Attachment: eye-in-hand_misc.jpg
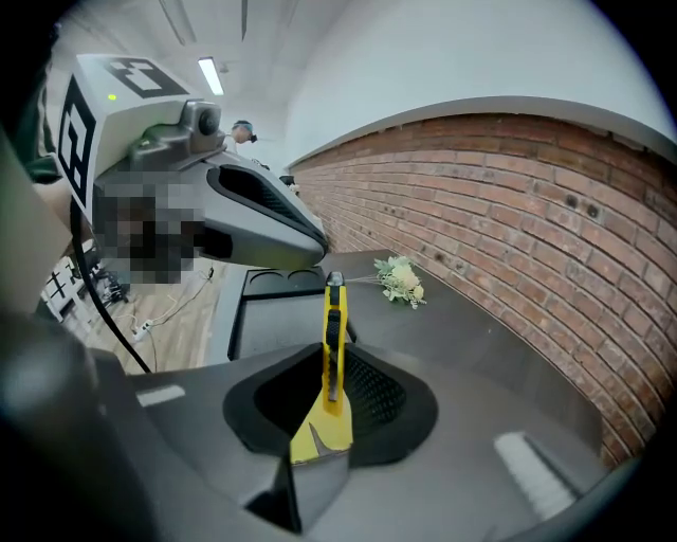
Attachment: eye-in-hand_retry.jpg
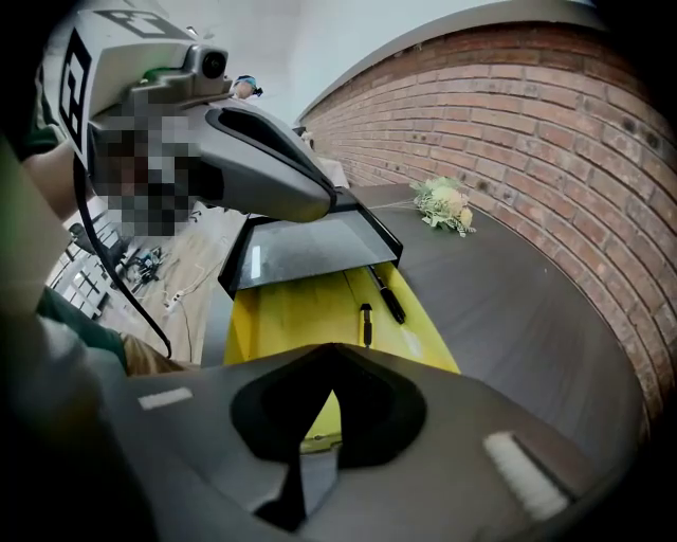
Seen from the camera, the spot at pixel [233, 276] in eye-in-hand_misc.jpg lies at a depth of forty-nine centimetres.
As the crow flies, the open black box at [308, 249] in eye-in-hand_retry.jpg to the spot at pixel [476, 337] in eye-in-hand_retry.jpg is twenty-five centimetres.
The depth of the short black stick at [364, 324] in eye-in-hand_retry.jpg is seventeen centimetres.
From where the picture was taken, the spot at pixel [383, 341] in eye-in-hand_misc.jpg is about thirty-four centimetres away.
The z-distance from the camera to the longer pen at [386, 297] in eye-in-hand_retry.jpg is twenty centimetres.
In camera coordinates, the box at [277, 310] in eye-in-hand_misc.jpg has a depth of thirty-one centimetres.
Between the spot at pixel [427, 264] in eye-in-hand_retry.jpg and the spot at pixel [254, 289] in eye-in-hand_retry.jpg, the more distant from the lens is the spot at pixel [427, 264] in eye-in-hand_retry.jpg.
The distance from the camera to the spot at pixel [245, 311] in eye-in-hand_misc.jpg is twenty-nine centimetres.
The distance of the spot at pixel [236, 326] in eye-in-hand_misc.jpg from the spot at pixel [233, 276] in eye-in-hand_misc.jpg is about thirty-one centimetres.
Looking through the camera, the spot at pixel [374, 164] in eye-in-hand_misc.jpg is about ninety centimetres away.
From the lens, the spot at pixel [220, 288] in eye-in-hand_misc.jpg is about one hundred fifty centimetres away.
